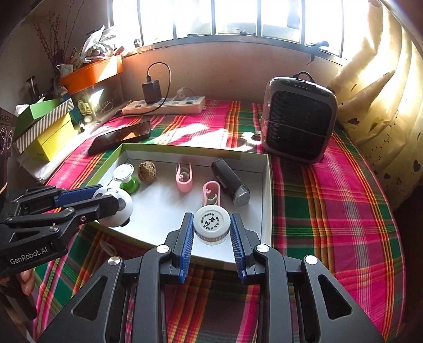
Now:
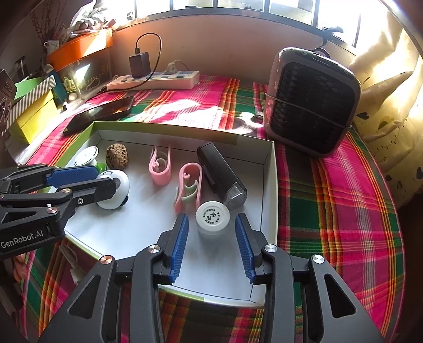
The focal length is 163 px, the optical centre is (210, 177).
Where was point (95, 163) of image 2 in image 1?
[130, 177]
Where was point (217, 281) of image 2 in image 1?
[232, 257]
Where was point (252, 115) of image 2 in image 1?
[252, 134]
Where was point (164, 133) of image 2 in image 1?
[183, 153]
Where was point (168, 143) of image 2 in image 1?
[188, 161]
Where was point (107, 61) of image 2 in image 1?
[119, 86]
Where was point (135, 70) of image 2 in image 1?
[148, 96]
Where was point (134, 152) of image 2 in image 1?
[161, 168]
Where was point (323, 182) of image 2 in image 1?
[312, 183]
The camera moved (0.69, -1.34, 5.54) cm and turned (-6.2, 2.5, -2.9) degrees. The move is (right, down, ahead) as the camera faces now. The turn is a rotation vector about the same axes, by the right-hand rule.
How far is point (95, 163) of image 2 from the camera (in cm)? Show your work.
In image 1: (130, 177)
Lens distortion: too large to triangulate
Depth by eye ~ 14.6 cm
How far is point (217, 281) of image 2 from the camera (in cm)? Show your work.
In image 1: (232, 257)
Lens distortion: too large to triangulate
Depth by eye ~ 10.7 cm
